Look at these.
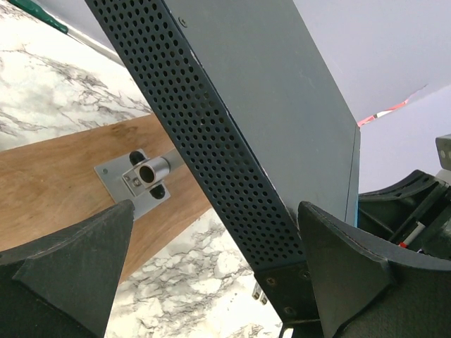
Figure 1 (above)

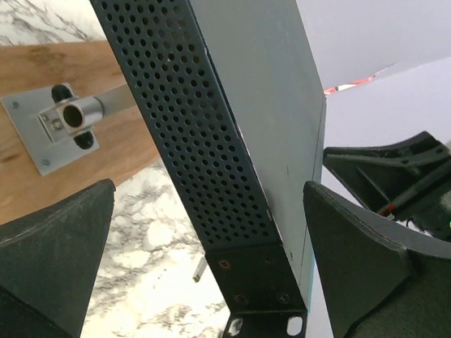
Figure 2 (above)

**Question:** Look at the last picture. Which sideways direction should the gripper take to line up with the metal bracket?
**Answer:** Left.

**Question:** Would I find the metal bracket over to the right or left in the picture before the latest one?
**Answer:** Left.

